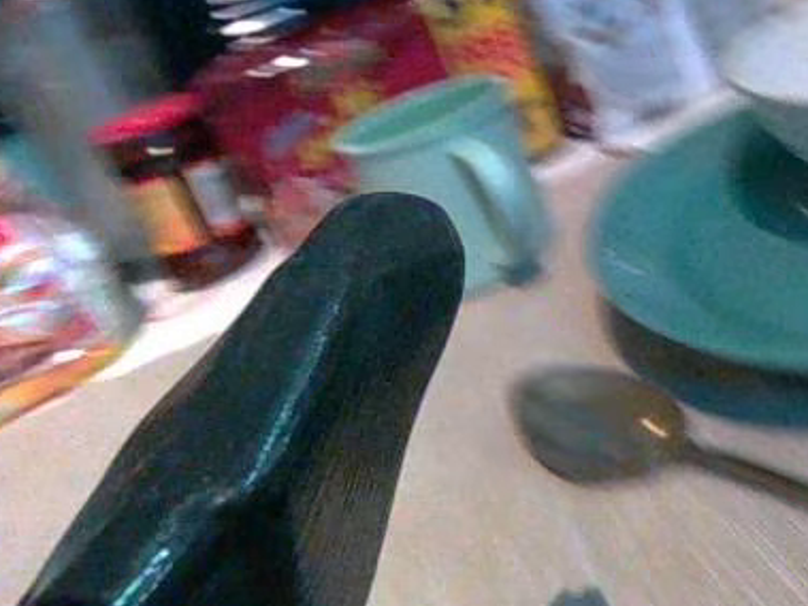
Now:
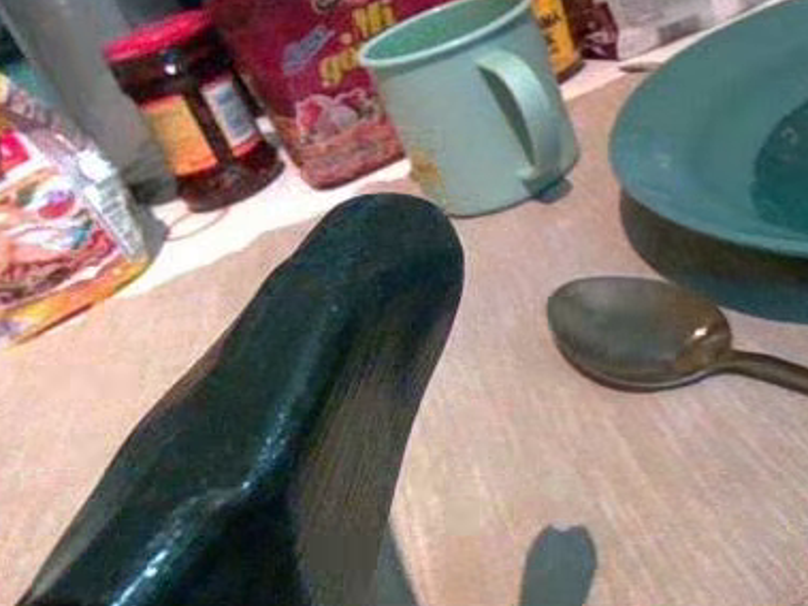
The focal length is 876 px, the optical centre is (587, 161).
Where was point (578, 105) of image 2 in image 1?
[553, 185]
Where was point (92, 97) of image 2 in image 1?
[79, 179]
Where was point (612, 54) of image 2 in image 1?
[588, 134]
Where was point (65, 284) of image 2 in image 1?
[43, 367]
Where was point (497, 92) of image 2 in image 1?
[466, 177]
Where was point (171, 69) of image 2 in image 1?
[157, 151]
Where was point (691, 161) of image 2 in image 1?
[656, 247]
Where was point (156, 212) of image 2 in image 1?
[138, 292]
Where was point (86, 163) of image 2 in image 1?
[69, 245]
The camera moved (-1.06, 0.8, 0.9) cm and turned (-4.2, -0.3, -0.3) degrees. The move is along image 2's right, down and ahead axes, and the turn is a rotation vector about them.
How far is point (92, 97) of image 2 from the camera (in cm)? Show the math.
In image 1: (79, 179)
Lens distortion: small
Corrected for the turn = (79, 179) rotated by (4.2, 0.3, 0.3) degrees = (85, 112)
Parallax in y = 112 - 97 = 15 px
Pixels from centre = 112 - 161 = -49 px
Depth = (focal length * move down - pixels from centre * move ahead) / parallax = (876 * 0.8 - (-49) * 0.9) / 15 = (700.8 - (-44.1)) / 15 = 744.9 / 15 = 49.7 cm
